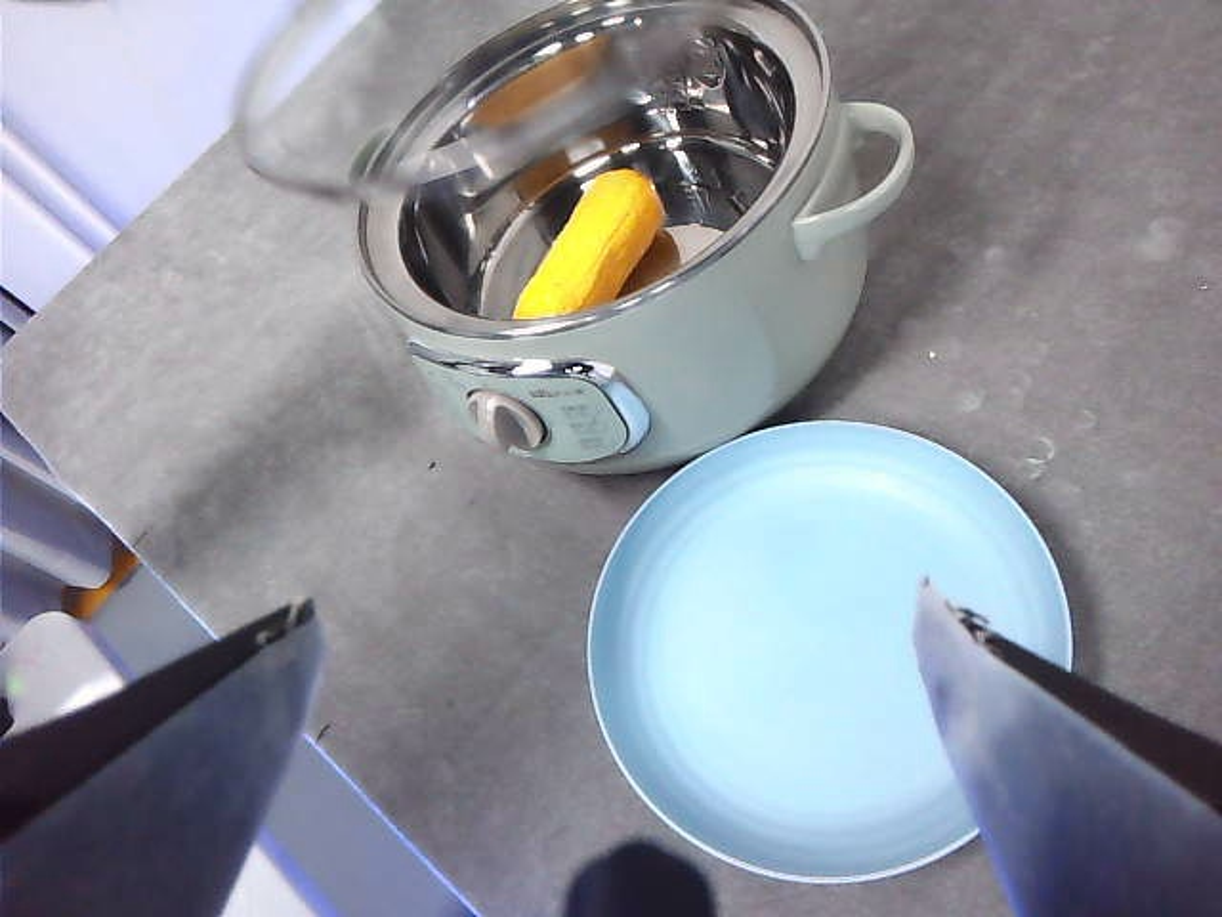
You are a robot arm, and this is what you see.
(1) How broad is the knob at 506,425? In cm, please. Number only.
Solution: 3.9
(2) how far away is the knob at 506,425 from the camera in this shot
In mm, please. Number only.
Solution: 397
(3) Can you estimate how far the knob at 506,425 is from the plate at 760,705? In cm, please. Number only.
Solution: 16.8
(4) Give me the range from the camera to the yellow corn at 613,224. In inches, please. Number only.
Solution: 17.5
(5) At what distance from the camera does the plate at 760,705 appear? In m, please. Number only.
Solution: 0.371
